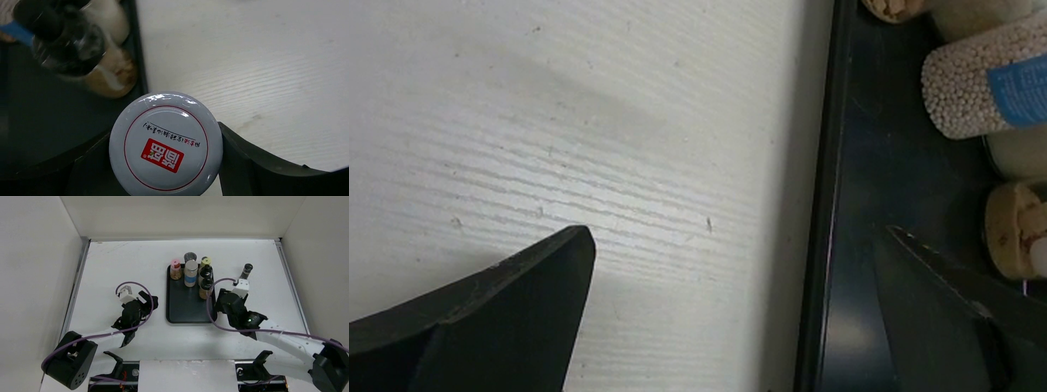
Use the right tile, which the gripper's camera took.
**Question:** For alignment with the tray near x=823, y=255, is a rightward move of the end effector required? Reply YES or NO.
**Answer:** YES

**Question:** how much further forward from the jaw tips to the tray near x=823, y=255
Tell me briefly.
**Answer:** The tray near x=823, y=255: 4.1cm.

